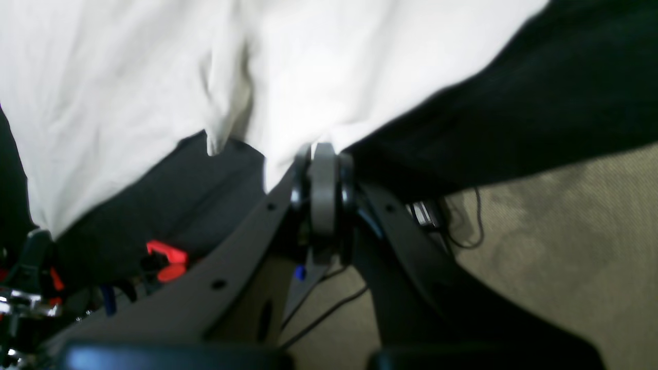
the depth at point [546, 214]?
72 centimetres.

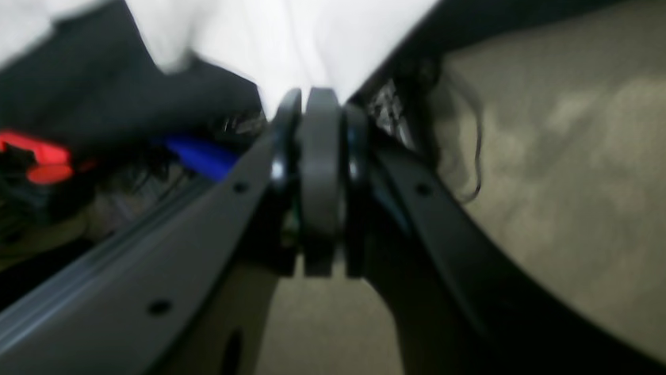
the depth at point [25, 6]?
23 centimetres.

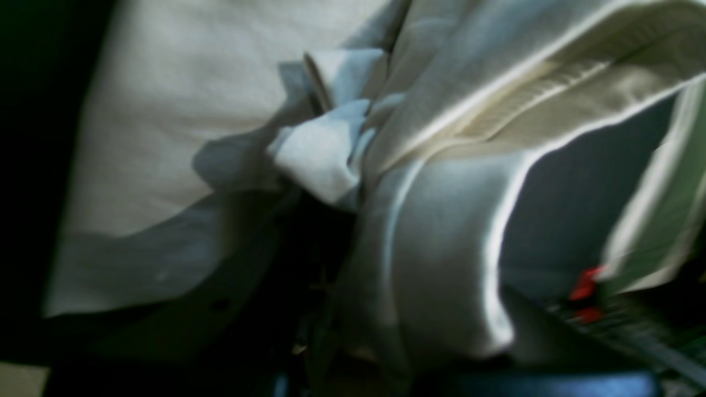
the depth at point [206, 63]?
11 centimetres.

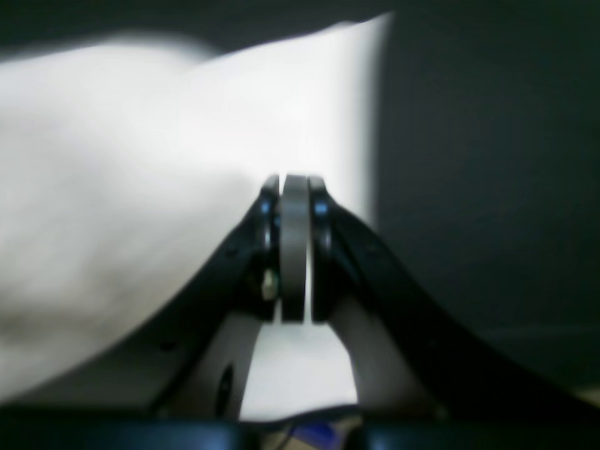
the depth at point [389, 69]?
20 centimetres.

